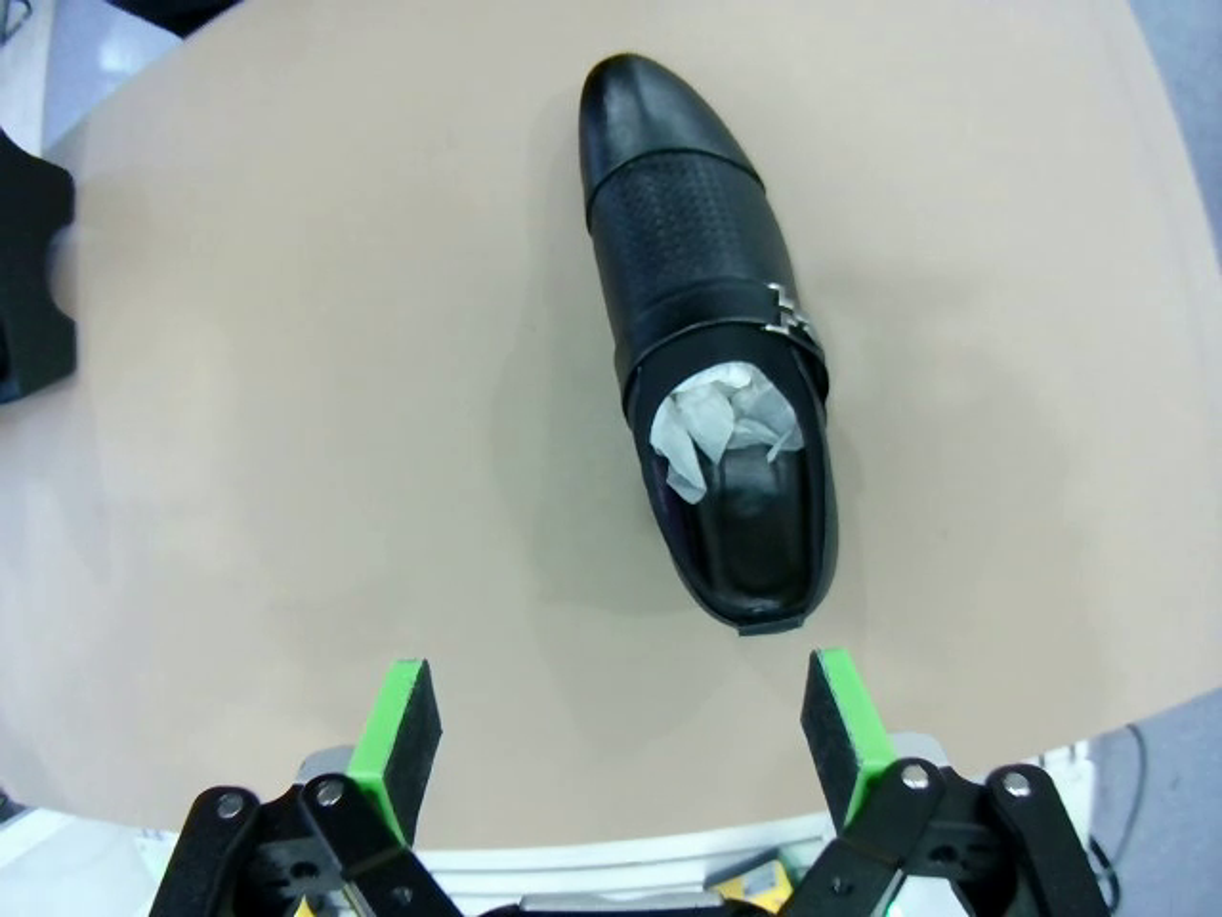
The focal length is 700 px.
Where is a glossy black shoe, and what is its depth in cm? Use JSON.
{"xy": [690, 247], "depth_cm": 26.6}
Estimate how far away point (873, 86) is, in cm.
30.1
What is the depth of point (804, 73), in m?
0.31
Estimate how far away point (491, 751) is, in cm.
39.0
